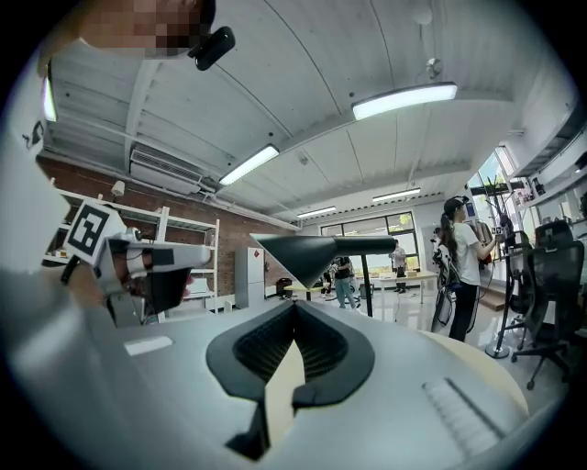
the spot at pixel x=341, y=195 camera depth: 2.8 metres
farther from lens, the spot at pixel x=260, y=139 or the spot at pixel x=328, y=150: the spot at pixel x=328, y=150
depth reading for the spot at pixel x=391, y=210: 3.5 metres
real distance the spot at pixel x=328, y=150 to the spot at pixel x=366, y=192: 1.3 metres
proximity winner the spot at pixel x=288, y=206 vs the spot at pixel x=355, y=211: the spot at pixel x=288, y=206
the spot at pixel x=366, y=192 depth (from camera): 2.6 metres
